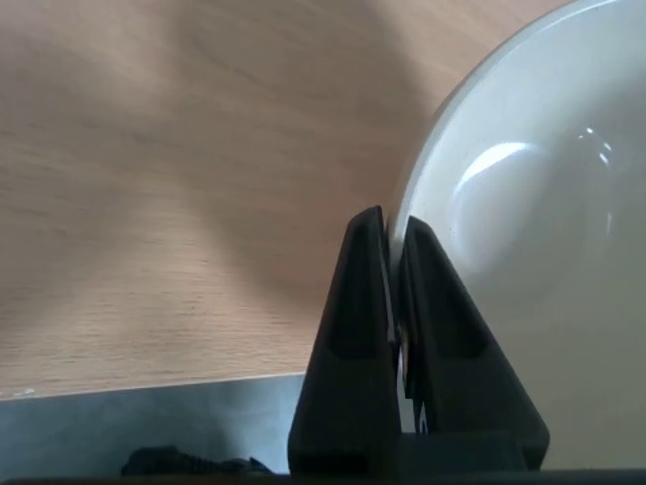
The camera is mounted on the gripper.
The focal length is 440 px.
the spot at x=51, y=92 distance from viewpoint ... 12.3 centimetres
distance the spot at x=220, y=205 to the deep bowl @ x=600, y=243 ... 14.2 centimetres
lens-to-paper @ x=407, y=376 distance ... not found
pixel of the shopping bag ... can't see any shopping bag
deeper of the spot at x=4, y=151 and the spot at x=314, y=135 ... the spot at x=314, y=135
